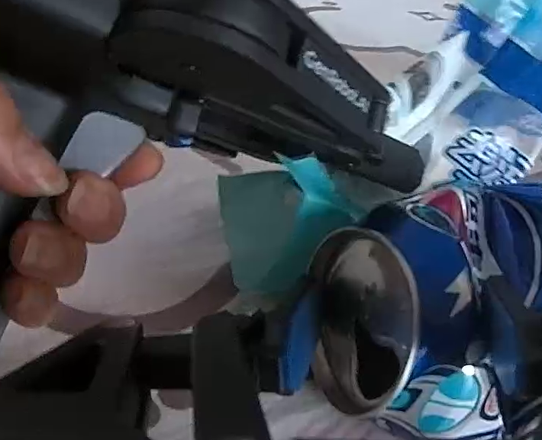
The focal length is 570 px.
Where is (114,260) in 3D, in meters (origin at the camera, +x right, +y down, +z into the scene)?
(-0.062, 0.017, 0.218)

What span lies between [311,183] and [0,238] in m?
0.102

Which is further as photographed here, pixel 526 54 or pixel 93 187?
pixel 526 54

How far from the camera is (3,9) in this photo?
11.0 cm

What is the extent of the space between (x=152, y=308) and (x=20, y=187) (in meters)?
0.085

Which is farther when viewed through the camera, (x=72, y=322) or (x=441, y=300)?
(x=72, y=322)

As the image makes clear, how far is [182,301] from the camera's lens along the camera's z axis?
0.672 ft

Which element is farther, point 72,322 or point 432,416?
point 72,322

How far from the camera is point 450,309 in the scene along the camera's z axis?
4.66 inches

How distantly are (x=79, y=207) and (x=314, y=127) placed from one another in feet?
0.221

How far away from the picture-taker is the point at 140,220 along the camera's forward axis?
238mm

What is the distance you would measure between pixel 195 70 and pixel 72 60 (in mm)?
31

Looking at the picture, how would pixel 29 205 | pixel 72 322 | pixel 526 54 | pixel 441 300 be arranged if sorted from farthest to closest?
pixel 526 54
pixel 72 322
pixel 29 205
pixel 441 300

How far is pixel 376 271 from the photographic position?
12.7 cm

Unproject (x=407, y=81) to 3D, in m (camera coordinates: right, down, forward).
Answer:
(0.058, -0.059, 0.235)

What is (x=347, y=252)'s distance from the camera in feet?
0.433

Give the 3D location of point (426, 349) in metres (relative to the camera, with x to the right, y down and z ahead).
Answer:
(0.032, 0.028, 0.117)

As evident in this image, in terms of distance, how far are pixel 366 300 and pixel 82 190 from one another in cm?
7.8

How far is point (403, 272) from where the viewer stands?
0.121 meters

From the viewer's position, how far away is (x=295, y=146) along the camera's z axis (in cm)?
17.9

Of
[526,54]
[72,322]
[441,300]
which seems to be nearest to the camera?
[441,300]

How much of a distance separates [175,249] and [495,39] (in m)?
0.165

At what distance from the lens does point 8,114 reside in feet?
0.394
